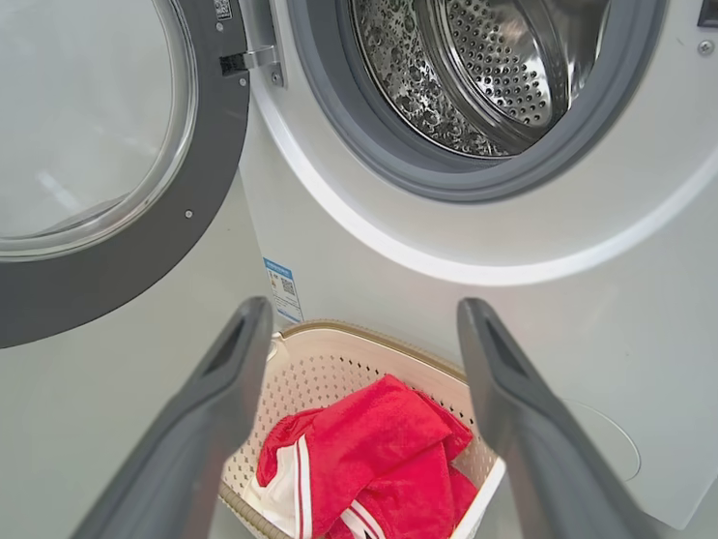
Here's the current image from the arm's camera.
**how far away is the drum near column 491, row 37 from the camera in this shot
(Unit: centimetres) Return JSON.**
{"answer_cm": 39.5}

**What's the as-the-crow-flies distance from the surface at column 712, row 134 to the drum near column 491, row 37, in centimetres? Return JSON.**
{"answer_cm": 18.0}

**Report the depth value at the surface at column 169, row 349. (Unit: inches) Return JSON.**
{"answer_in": 31.3}

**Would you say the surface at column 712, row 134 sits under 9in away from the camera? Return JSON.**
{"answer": false}

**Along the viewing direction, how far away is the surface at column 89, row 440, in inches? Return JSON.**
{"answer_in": 24.9}

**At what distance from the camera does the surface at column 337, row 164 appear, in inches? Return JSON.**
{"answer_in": 20.8}

